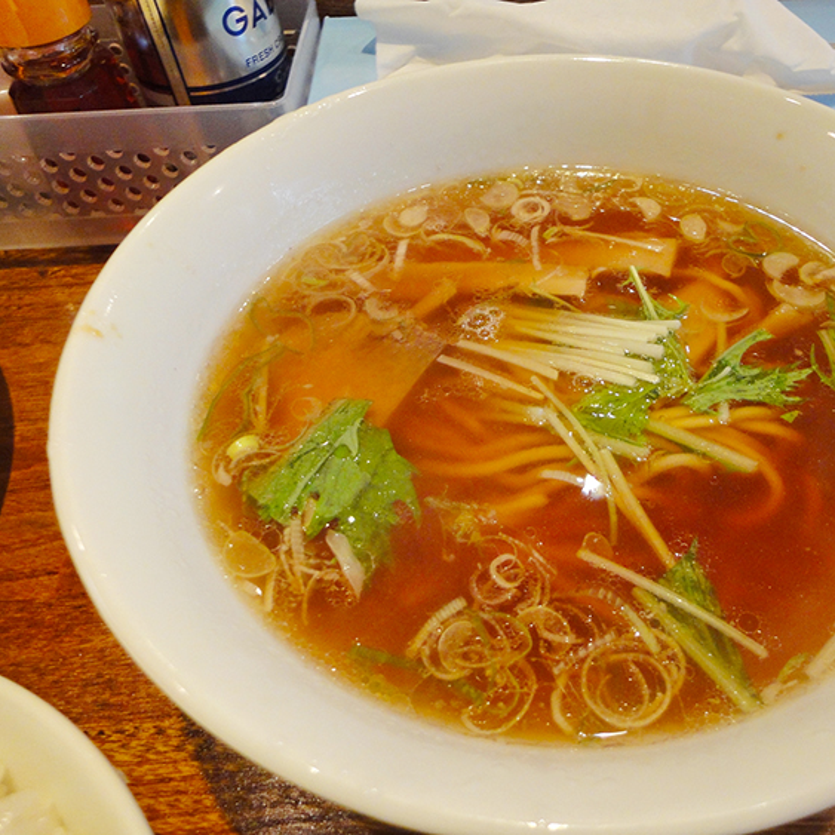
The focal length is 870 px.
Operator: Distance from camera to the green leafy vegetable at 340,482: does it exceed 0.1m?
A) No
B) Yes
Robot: B) Yes
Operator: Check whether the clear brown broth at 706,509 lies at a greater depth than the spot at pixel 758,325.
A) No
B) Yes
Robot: A) No
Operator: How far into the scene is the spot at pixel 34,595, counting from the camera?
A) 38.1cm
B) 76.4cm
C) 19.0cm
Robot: C) 19.0cm
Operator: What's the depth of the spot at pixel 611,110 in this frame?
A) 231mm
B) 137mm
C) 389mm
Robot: A) 231mm
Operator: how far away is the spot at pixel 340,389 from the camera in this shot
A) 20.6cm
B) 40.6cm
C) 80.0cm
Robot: A) 20.6cm
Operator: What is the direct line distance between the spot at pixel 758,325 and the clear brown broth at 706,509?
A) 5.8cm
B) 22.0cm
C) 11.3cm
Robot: A) 5.8cm
